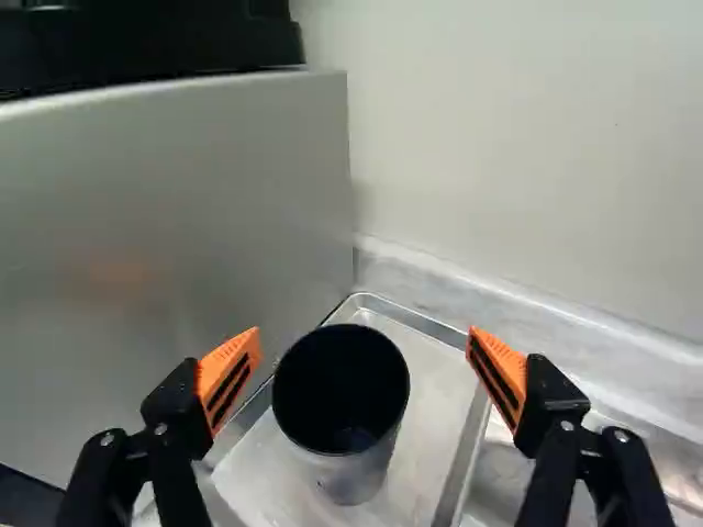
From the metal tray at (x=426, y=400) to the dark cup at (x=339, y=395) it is 13.8 cm.
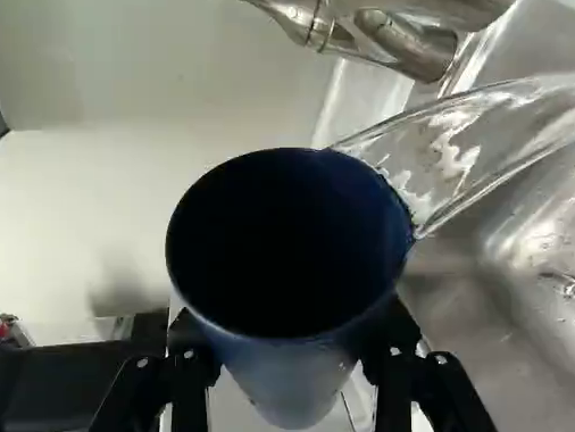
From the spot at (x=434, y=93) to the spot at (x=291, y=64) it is 19.4 cm.
